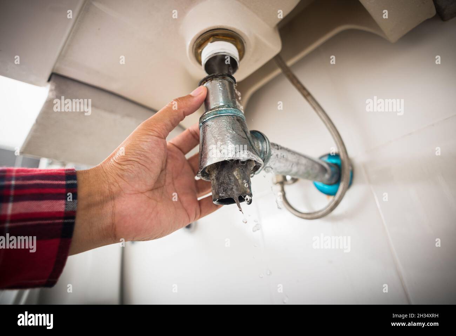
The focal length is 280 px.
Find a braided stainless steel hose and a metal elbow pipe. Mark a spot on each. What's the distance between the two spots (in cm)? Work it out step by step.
Braided stainless steel hose: pixel (337, 141), depth ≈ 34.5 cm
Metal elbow pipe: pixel (293, 162), depth ≈ 30.7 cm
Offset in the image plane ≈ 6.9 cm
Depth offset = 34.5 - 30.7 = 3.8 cm
Distance = √(offset in the image plane² + depth offset²) = √(6.9² + 3.8²) = 7.9 cm
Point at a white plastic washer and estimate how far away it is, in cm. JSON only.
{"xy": [219, 51], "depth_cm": 29.3}
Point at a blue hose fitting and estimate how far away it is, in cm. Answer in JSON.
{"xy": [335, 185], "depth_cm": 37.7}
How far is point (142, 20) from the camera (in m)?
0.308
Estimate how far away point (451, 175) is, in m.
0.298
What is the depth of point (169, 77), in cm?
38.3
